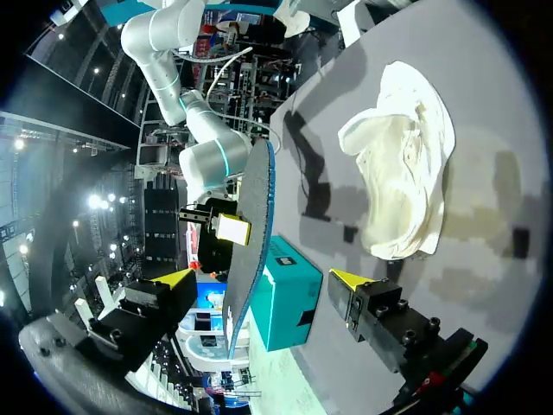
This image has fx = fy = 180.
I'd like the distance from the camera to the insole at (257, 199).
Answer: 16 cm
how far between the spot at pixel (234, 256) and the insole at (257, 199)
Answer: 8 cm
Given the spot at pixel (117, 261) and the spot at pixel (314, 56), return the one farther from the camera.
Answer: The spot at pixel (117, 261)
How far is the spot at pixel (130, 138) from me, looking through this camera?
Answer: 413 cm
Kindly provide the distance between the spot at pixel (130, 138) and the spot at pixel (281, 315).
Answer: 620 cm
Which is further off, the spot at pixel (155, 143) or the spot at pixel (234, 256)?
Answer: The spot at pixel (155, 143)
